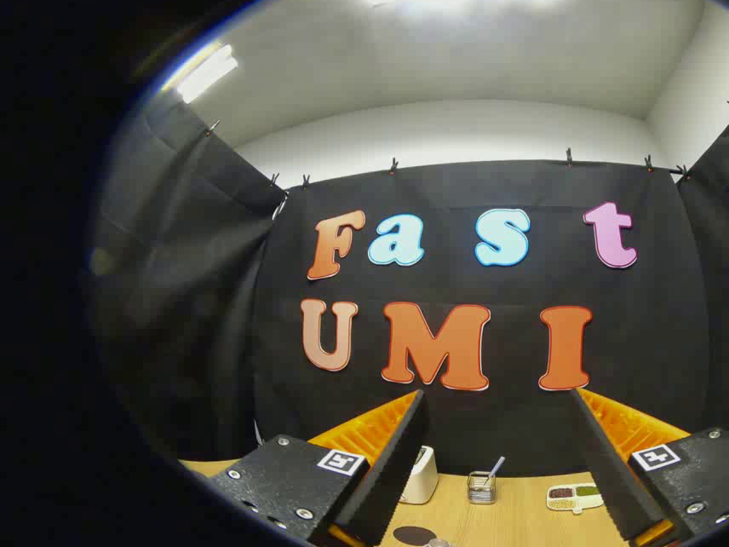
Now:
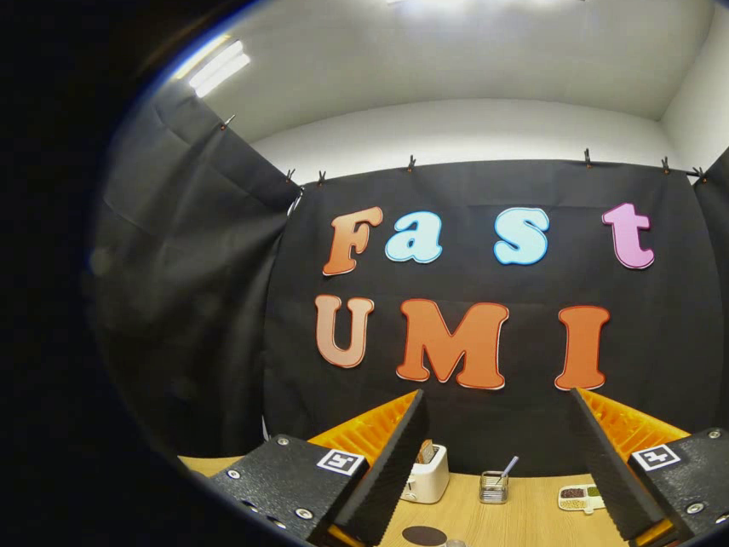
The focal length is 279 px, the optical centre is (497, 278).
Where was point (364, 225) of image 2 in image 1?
[347, 228]
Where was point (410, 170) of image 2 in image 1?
[393, 173]
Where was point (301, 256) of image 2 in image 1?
[286, 261]
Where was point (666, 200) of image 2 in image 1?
[649, 199]
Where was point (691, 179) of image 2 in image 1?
[675, 177]
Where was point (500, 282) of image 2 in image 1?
[481, 283]
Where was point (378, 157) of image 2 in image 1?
[362, 160]
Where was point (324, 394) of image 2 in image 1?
[313, 397]
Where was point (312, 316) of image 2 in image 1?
[299, 320]
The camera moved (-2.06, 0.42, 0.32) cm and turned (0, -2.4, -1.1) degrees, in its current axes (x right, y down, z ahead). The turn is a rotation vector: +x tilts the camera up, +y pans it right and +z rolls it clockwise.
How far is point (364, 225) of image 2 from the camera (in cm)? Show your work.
In image 1: (347, 228)
Lens distortion: too large to triangulate
Estimated depth ≈ 96.3 cm
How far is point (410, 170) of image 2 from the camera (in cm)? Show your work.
In image 1: (393, 173)
Lens distortion: too large to triangulate
Estimated depth ≈ 105.5 cm
